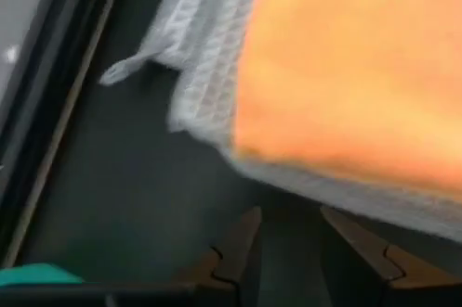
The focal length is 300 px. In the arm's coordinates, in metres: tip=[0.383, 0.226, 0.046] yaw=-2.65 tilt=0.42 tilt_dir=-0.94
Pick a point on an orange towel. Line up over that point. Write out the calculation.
Orange towel: pixel (397, 94)
Where the gripper would land: (288, 212)
Gap right in the image ≈ 0.045 m
Gap up in the image ≈ 0.050 m
Image right, in the arm's axes = (cos(yaw), sin(yaw)) = (cos(-2.65), sin(-2.65)) = (-0.882, -0.472)
Image up, in the arm's axes = (-sin(yaw), cos(yaw)) = (0.472, -0.882)
Move = gap right × image right + gap up × image up = 0.045 × (-0.882, -0.472) + 0.050 × (0.472, -0.882) = (-0.016, -0.065) m
Goal = tip + move = (0.383, 0.226) + (-0.016, -0.065) = (0.367, 0.161) m
Length of the move = √((-0.016)² + (-0.065)²) = 0.067 m
Lined up before moving (within 0.02 m)? 0.067 ≥ 0.02, so no
